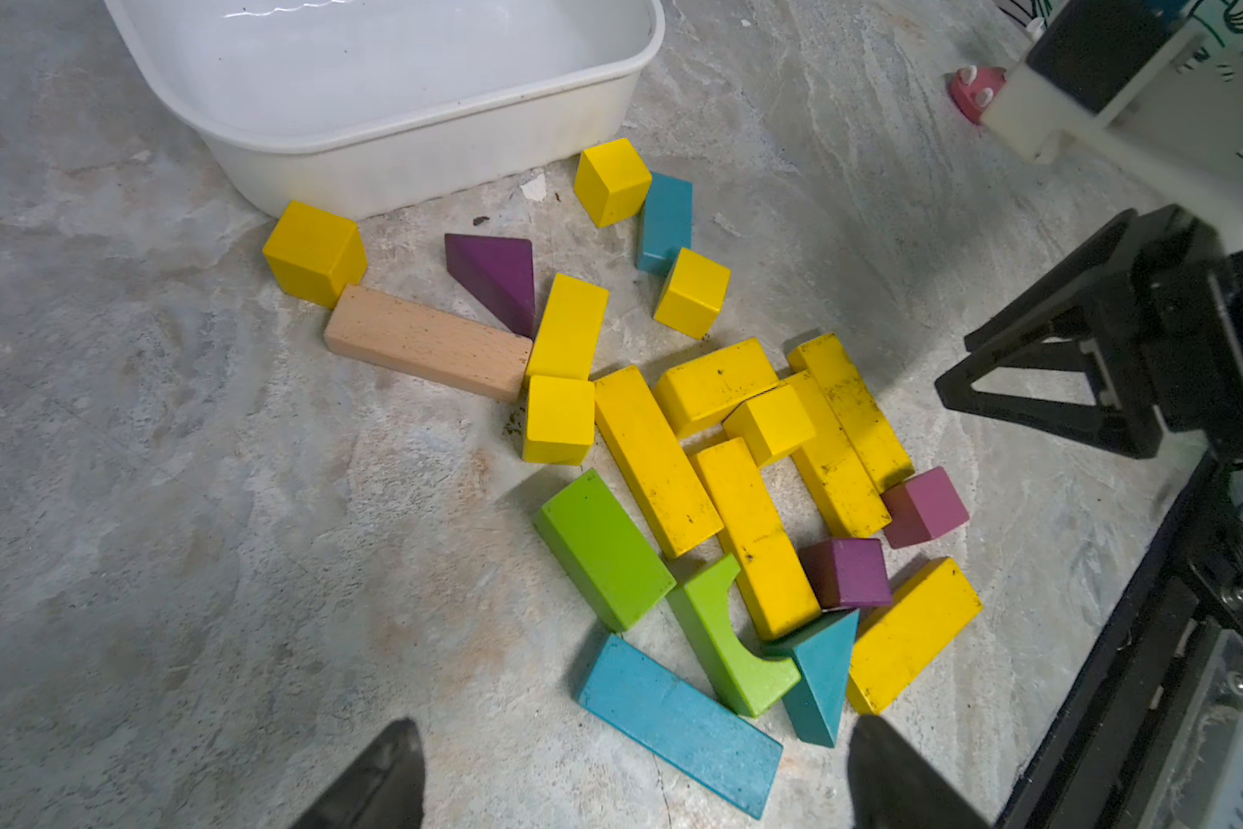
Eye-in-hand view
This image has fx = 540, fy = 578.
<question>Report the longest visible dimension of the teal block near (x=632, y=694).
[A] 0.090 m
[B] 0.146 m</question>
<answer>A</answer>
